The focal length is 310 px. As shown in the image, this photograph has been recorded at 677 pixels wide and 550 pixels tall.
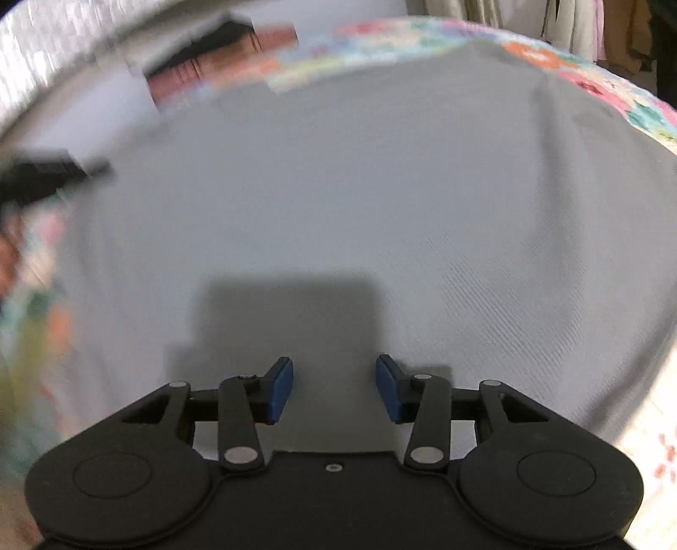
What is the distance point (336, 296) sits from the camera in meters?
0.195

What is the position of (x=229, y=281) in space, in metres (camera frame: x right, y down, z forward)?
(-0.075, -0.008, 0.225)

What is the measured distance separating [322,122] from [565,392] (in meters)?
0.351

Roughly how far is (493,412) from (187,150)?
18.82 inches

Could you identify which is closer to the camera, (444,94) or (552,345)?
(552,345)

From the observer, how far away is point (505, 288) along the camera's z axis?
0.552 feet

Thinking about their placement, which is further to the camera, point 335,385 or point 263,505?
point 335,385

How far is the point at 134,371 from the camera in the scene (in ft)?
0.661

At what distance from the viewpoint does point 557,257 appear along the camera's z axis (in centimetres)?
16.8

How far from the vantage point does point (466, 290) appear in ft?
0.573

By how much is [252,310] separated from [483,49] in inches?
25.64

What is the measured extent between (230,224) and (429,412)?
0.238 meters

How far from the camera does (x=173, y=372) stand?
0.630 feet

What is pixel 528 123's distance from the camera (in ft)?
0.815

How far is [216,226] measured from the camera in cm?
26.7

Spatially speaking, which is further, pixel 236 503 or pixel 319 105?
pixel 319 105

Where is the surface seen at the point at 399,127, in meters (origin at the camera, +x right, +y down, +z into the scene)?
(0.071, -0.170, 0.288)

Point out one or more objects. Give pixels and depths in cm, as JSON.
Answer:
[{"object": "grey garment", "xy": [360, 203], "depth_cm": 23.6}]
